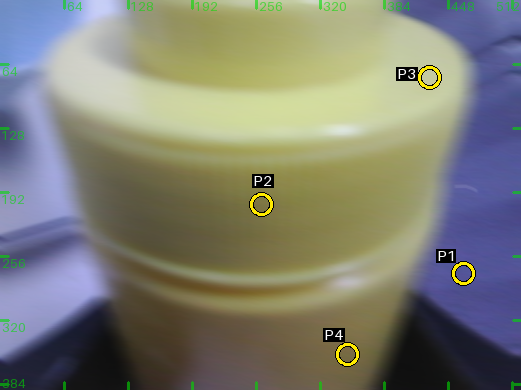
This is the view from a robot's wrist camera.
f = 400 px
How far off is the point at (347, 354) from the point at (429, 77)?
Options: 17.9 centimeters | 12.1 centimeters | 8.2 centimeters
12.1 centimeters
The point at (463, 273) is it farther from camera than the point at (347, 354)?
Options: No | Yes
Yes
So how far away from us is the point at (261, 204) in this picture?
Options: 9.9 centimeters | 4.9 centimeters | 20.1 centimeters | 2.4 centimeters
4.9 centimeters
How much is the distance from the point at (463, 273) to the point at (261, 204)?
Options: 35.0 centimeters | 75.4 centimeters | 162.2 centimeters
35.0 centimeters
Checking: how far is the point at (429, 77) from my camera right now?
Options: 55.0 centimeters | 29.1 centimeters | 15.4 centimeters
15.4 centimeters
